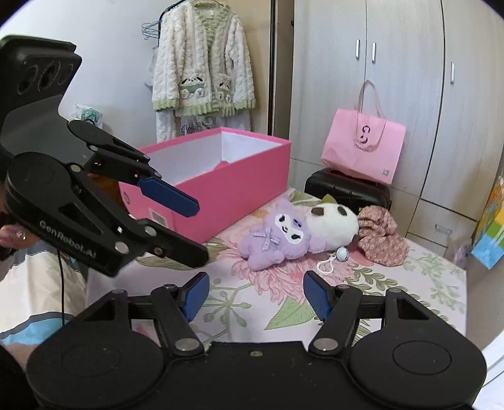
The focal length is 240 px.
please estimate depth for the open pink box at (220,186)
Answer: I'd say 33.4 centimetres.
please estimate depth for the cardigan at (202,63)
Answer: I'd say 92.0 centimetres.
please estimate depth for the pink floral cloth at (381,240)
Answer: I'd say 31.3 centimetres.
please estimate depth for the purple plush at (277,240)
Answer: I'd say 30.8 centimetres.
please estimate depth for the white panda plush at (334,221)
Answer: I'd say 31.3 centimetres.
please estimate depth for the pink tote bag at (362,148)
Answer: I'd say 83.6 centimetres.
